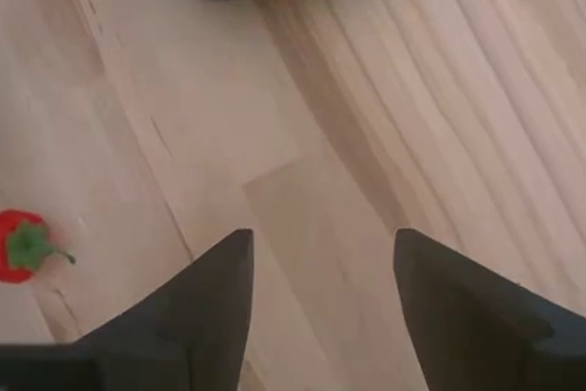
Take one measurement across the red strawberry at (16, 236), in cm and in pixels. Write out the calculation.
Real size ~ 3.7 cm
Edge pixels: (7, 210), (31, 275)
Size in the image = sqrt((31 - 7)**2 + (275 - 210)**2) = 69 px
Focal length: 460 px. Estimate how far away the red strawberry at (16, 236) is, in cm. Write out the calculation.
Depth = focal length * real size / size in the image = 460 * 3.7 / 69 = 24.7 cm
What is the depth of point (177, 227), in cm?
28.8
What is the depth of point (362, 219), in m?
0.309
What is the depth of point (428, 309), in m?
0.087
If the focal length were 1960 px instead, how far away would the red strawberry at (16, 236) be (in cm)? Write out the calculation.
Depth = focal length * real size / size in the image = 1960 * 3.7 / 69 = 105.1 cm
